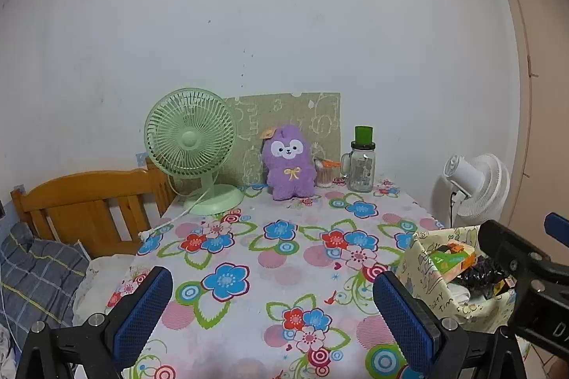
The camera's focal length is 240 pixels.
Before I do anything, I need to know how wide the purple plush toy @ 287,160 is.
a: 2.5 in
b: 1.3 in
c: 4.9 in
=> c
Looking at this photo, what's the depth of the wooden bed headboard @ 75,202?
a: 28.4 in
b: 13.0 in
=> a
Which is at less depth: the green desk fan @ 190,126 or the green lid @ 363,131?
a: the green lid
b: the green desk fan
=> b
